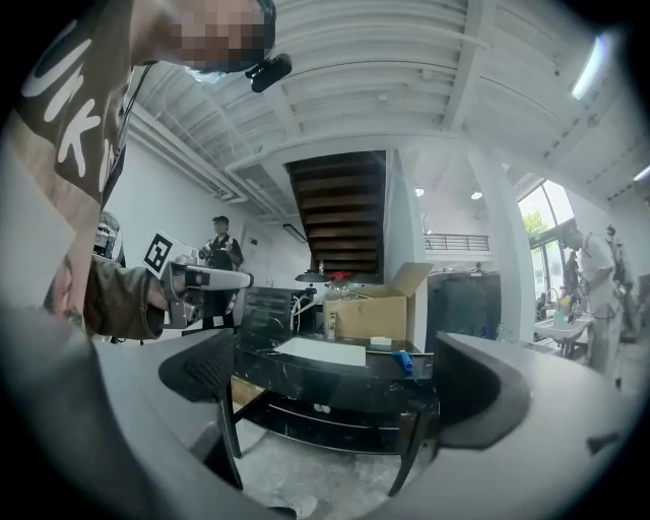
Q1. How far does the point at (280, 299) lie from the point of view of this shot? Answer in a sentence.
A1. The point at (280, 299) appears at a camera distance of 4.1 ft.

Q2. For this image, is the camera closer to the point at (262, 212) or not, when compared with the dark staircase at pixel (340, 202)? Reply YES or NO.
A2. NO.

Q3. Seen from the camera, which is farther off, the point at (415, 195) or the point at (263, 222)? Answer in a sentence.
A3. Of the point at (415, 195) and the point at (263, 222), the camera is farther from the point at (263, 222).

